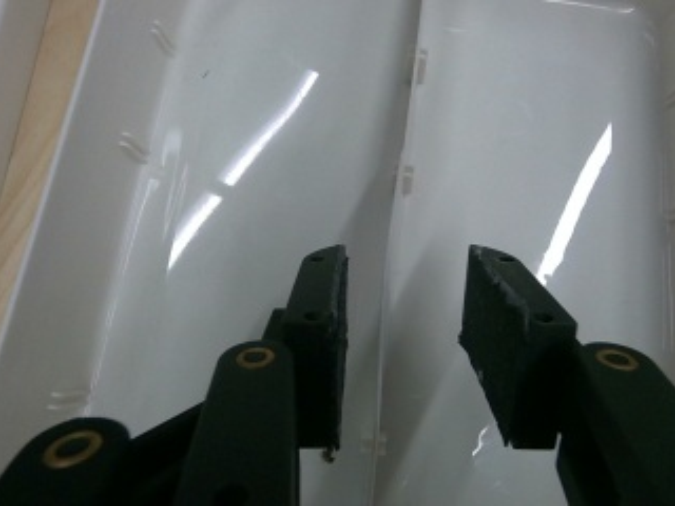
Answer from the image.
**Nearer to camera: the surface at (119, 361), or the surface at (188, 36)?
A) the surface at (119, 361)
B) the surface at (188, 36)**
A

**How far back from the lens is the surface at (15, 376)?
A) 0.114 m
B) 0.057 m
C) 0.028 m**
A

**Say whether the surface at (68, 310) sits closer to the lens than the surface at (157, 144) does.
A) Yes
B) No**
A

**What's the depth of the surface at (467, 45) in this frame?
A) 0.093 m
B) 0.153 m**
B

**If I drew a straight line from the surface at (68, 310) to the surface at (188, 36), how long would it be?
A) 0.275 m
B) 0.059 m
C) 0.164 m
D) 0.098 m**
D

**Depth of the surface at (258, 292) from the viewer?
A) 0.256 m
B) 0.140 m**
B

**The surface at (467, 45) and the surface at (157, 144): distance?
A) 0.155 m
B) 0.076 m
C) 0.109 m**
C

